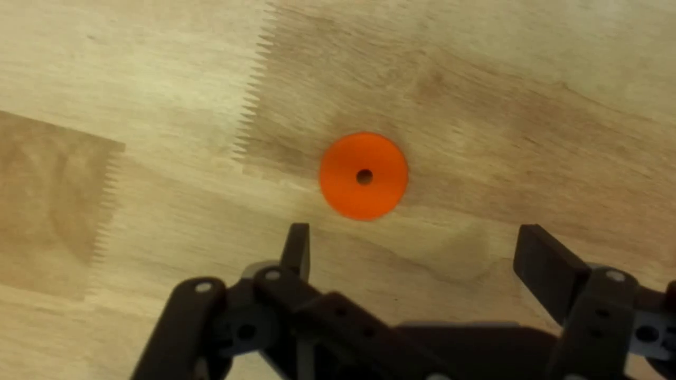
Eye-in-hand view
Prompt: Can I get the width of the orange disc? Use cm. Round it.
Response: 4

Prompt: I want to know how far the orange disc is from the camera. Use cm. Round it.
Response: 16

